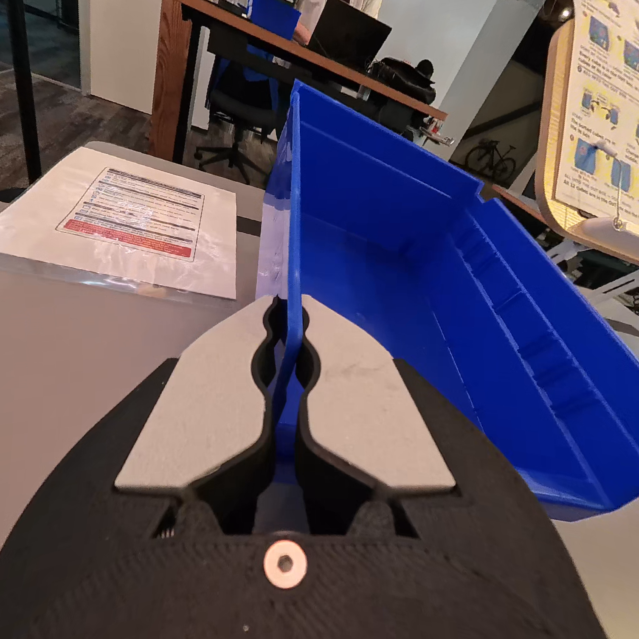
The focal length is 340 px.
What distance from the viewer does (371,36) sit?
1589mm

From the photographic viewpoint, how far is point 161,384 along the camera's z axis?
3.20 inches

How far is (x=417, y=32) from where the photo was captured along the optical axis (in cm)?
395.1

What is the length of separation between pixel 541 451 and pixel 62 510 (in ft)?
0.84

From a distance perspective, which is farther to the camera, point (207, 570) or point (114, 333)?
point (114, 333)

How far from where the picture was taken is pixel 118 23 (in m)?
2.89

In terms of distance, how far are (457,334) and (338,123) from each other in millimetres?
214

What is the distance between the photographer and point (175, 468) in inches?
2.48

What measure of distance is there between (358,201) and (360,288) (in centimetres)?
10.0

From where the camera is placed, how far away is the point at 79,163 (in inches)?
15.96

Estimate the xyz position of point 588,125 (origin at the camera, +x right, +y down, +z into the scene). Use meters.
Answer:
(0.277, -0.201, 0.390)

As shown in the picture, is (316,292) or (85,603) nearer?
(85,603)

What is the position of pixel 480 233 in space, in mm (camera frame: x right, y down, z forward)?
(148, -80, 338)

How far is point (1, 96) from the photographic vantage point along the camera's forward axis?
2.36 m

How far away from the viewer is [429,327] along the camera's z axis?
32.9 cm

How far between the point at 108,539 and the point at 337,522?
0.515 ft

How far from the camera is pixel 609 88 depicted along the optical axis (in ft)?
1.34

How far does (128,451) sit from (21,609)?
26 mm

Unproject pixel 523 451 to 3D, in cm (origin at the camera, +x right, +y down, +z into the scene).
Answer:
(13.2, 8.7, 23.7)

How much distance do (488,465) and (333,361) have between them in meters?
0.04
